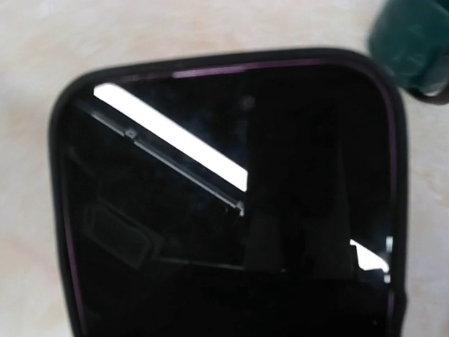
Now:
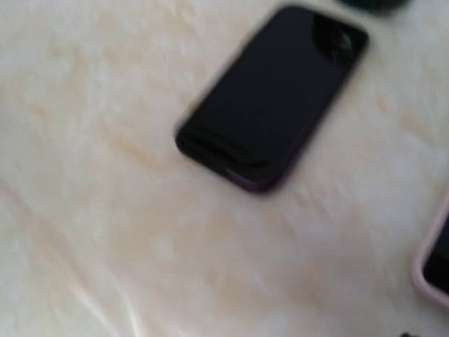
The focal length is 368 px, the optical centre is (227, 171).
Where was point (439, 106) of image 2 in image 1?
out of view
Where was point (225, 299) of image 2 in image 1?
out of view
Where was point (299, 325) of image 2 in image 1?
out of view
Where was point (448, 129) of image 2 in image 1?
out of view
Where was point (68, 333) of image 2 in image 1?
out of view
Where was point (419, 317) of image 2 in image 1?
out of view
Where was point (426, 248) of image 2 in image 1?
out of view
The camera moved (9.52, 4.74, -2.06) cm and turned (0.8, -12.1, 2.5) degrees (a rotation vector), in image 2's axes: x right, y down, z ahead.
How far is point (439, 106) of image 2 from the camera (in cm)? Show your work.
Same point in image 1: out of view, so can't triangulate
Depth by eye ≈ 23.2 cm
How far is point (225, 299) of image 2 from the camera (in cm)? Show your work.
Same point in image 1: out of view, so can't triangulate
Depth by eye ≈ 19.8 cm
